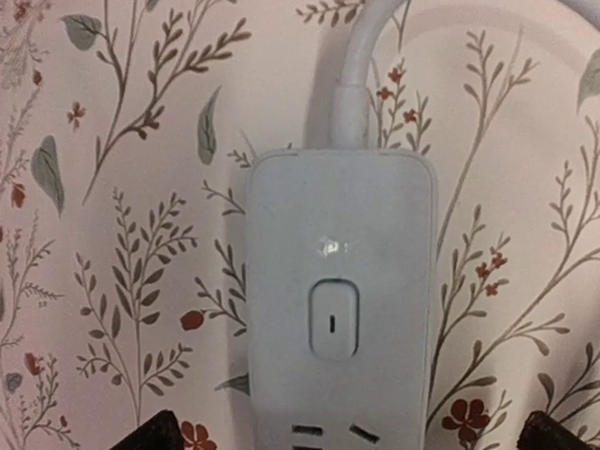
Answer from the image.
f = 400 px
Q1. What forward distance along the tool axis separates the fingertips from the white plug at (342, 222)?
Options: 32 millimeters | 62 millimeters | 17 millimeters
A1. 17 millimeters

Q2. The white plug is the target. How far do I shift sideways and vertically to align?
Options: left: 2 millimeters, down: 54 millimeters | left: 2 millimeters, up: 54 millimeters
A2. left: 2 millimeters, up: 54 millimeters

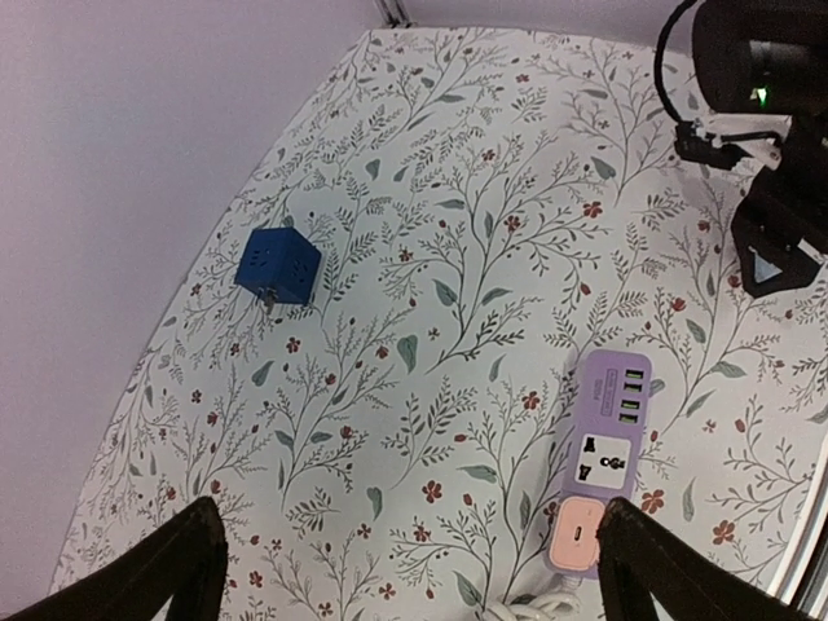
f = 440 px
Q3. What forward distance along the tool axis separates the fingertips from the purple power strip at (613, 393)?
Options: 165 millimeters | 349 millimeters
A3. 165 millimeters

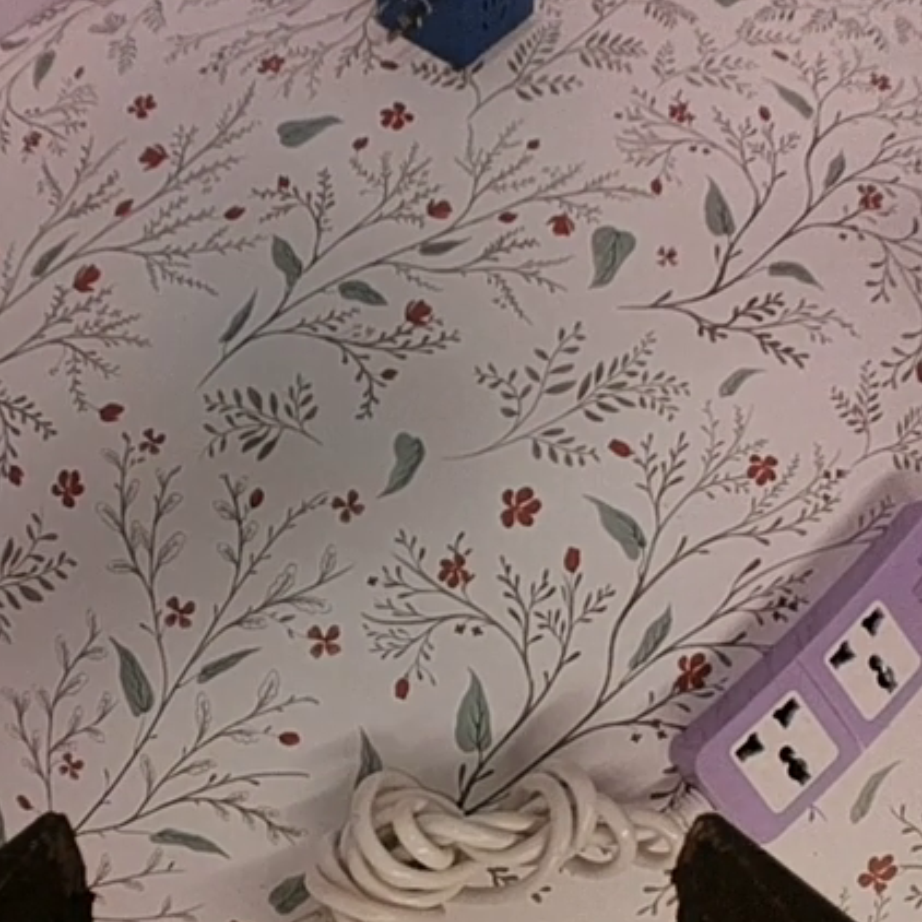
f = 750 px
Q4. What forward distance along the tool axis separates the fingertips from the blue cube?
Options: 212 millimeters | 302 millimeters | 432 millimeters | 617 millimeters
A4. 302 millimeters

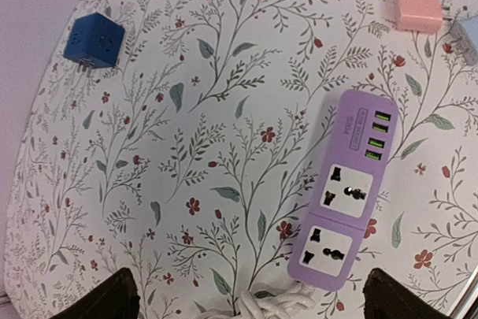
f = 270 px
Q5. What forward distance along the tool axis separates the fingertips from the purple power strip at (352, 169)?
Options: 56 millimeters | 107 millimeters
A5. 107 millimeters

